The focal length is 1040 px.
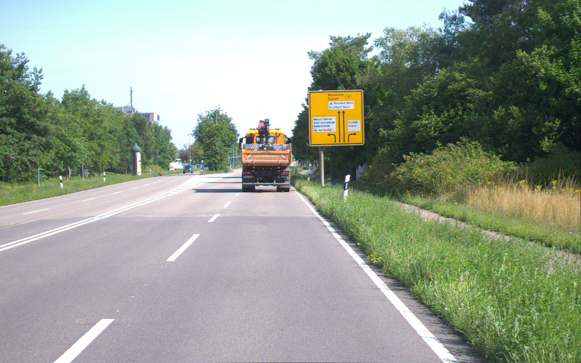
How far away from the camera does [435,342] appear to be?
900 centimetres

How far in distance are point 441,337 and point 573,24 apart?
123 feet

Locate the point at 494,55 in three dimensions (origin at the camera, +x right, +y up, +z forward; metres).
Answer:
(10.84, 6.37, 54.45)

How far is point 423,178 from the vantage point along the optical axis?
43125 millimetres

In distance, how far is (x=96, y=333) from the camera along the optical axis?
9.30 metres

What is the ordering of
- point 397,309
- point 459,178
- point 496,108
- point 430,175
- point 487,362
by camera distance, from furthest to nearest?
1. point 496,108
2. point 430,175
3. point 459,178
4. point 397,309
5. point 487,362

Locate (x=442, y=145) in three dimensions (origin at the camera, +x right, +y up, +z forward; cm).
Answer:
(732, 151, 4934)

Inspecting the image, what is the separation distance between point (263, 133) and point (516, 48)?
47.0 ft

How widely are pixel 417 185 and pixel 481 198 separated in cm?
1065

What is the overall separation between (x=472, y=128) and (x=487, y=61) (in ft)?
20.1

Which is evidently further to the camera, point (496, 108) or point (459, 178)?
point (496, 108)

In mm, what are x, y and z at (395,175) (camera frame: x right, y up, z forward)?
(5092, 98, 49539)

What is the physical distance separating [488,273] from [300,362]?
4.32 metres

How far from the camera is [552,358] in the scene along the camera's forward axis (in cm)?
700

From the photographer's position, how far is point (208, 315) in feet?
34.4

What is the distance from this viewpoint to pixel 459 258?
1455 centimetres

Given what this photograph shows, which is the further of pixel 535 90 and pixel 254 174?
pixel 254 174

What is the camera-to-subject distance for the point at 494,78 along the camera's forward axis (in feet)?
168

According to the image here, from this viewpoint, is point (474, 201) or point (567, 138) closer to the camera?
point (474, 201)

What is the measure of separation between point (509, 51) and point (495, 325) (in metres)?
46.6

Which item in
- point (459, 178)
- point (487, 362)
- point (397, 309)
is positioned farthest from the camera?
point (459, 178)

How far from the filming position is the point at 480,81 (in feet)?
161

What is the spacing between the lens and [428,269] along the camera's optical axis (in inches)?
481
